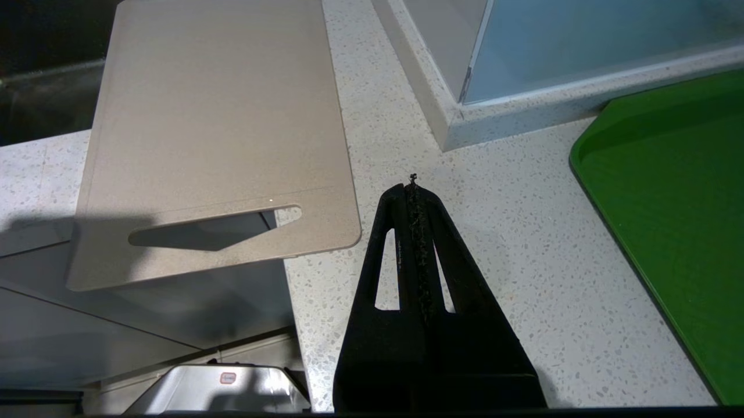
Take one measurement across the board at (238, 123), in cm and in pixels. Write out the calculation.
Actual size ~ 24.4 cm
Edge pixels: (88, 148), (339, 107)
Apparent size = sqrt((339 - 88)**2 + (148 - 107)**2) = 254 px
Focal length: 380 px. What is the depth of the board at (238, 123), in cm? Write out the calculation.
Distance from the camera = focal length * actual size / apparent size = 380 * 24.4 / 254 = 36.5 cm
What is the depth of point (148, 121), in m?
0.37
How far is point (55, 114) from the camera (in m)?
0.65
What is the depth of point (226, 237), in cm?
33.0
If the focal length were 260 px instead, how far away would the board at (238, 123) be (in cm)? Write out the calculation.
Distance from the camera = focal length * actual size / apparent size = 260 * 24.4 / 254 = 25.0 cm
